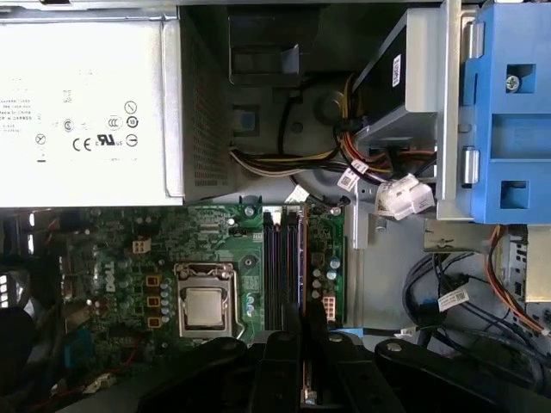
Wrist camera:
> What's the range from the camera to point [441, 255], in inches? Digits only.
11.1
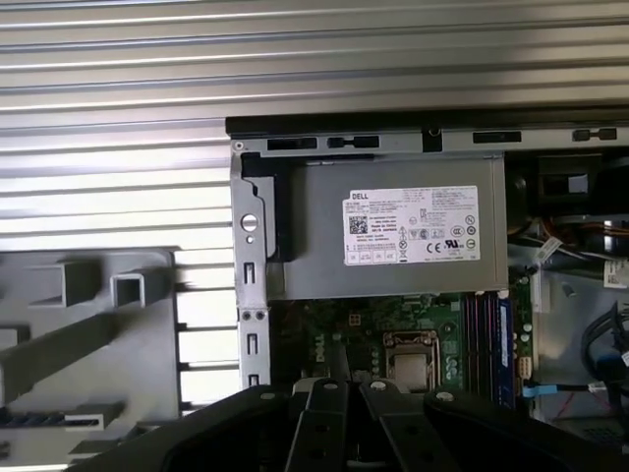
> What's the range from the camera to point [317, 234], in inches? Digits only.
8.7
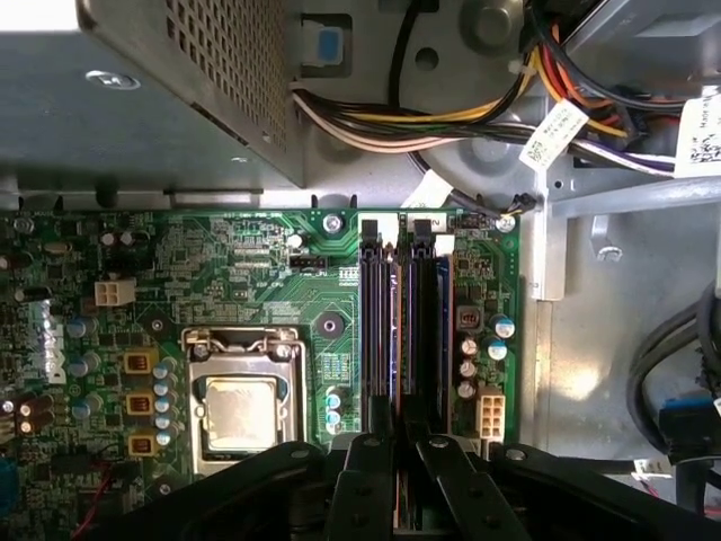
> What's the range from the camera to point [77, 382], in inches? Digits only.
7.7
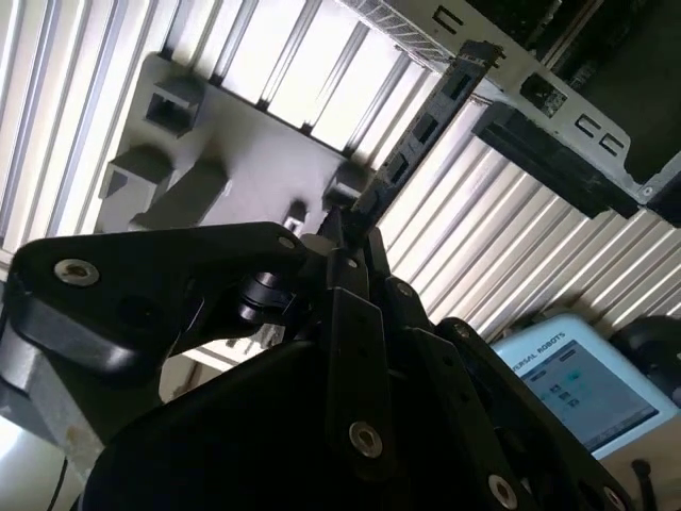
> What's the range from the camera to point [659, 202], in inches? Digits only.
7.8
